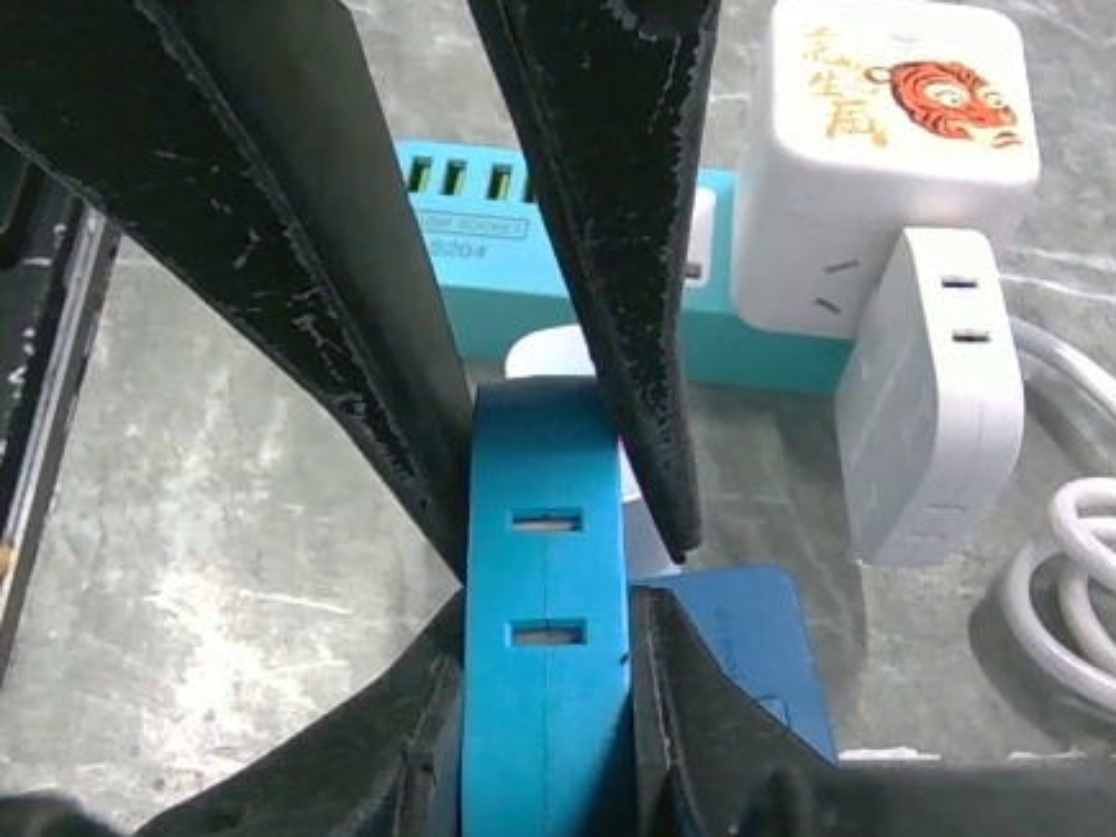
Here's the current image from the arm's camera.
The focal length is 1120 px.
With the gripper opened to 5.2 inches, will the white cube socket at [894, 142] fit between the fingers?
=> Yes.
Checking: how far is the teal power strip at [478, 214] from my camera right now? No need to be exact. Don't use digits.
=> Twelve inches.
